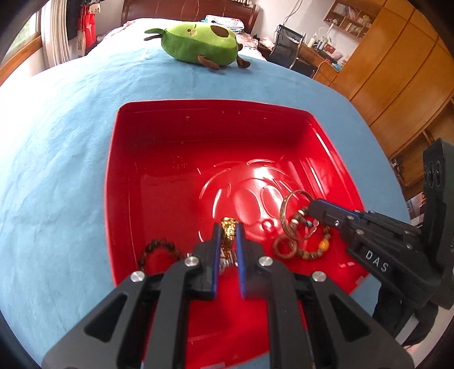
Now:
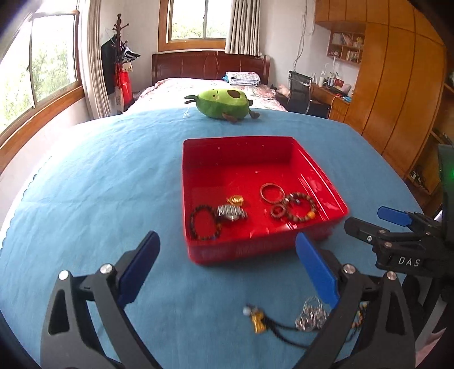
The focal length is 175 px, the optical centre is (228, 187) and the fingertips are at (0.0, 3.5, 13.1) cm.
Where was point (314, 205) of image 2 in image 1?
[328, 228]
